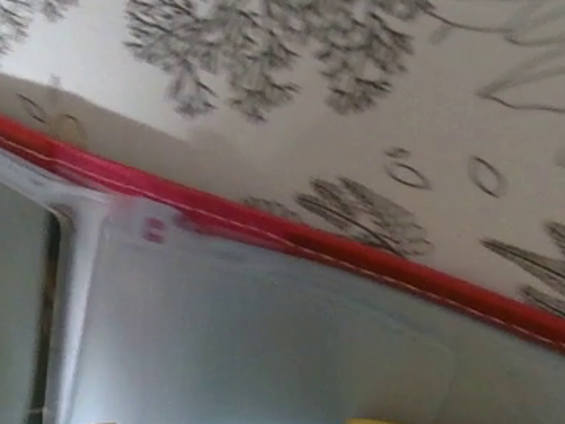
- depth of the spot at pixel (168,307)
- I'd estimate 0.105 m.
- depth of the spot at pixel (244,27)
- I'd estimate 0.092 m.
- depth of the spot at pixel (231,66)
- I'd estimate 0.094 m.
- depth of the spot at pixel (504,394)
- I'd estimate 0.087 m.
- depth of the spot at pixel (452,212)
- I'd estimate 0.086 m.
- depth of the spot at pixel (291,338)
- I'd estimate 0.098 m.
